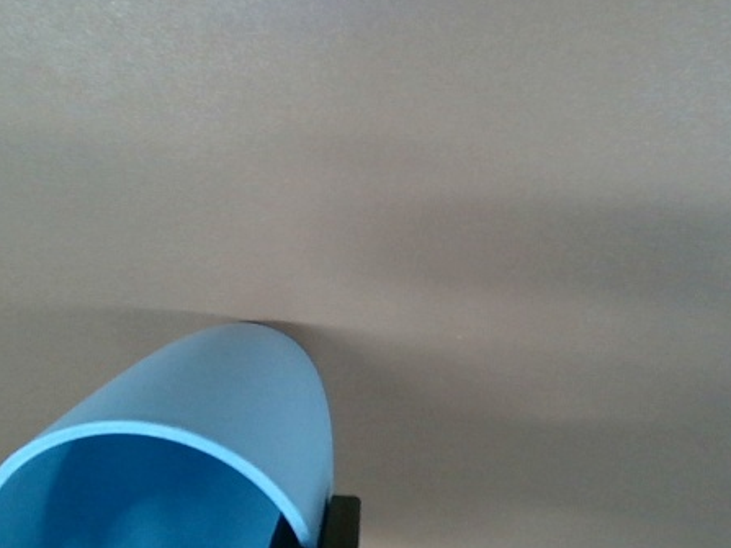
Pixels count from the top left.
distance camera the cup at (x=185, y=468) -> 8.1 inches
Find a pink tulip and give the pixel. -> no pink tulip in view
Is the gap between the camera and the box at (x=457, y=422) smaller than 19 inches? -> no box in this image
